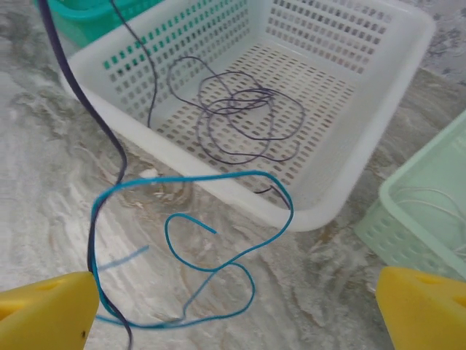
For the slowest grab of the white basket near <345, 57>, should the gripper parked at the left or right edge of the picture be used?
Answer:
Left
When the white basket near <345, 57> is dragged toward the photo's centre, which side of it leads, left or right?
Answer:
Left
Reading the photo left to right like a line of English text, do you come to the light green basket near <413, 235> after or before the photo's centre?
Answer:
After
